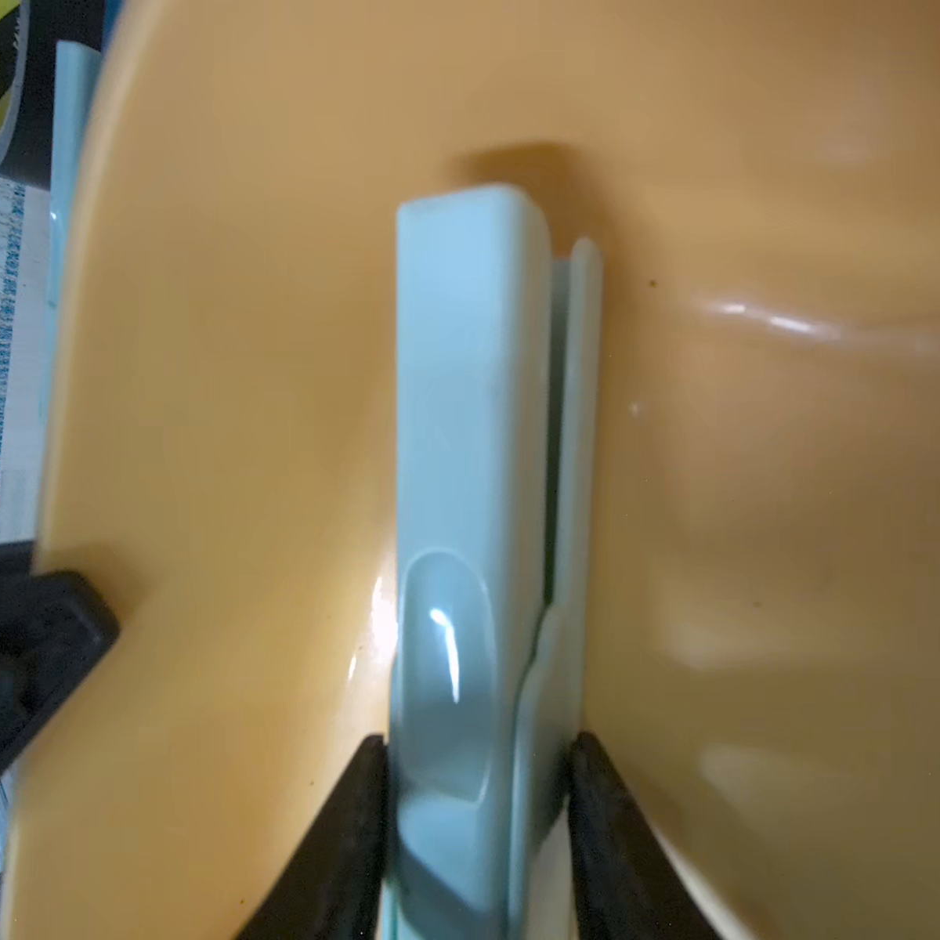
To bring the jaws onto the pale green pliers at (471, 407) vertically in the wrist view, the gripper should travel sixty-three millimetres up.
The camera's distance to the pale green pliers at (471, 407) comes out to seventy-one millimetres.
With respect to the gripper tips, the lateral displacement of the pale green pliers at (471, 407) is two millimetres left.
